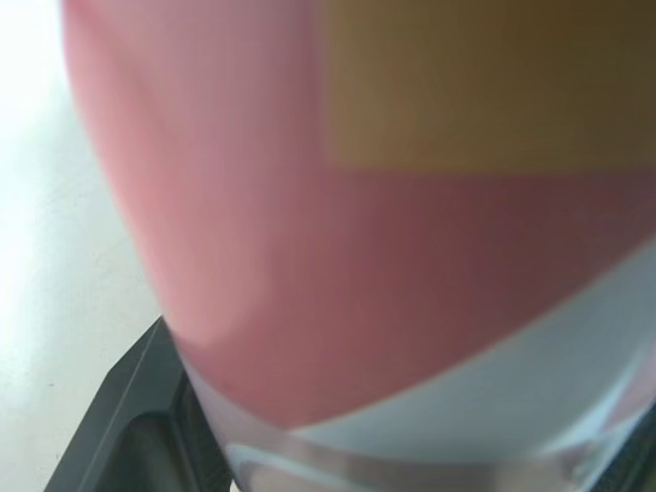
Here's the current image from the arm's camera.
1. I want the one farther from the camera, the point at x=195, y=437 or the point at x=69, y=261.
point at x=69, y=261
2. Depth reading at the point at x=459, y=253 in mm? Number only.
49
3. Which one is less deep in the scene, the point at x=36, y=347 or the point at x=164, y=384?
point at x=164, y=384
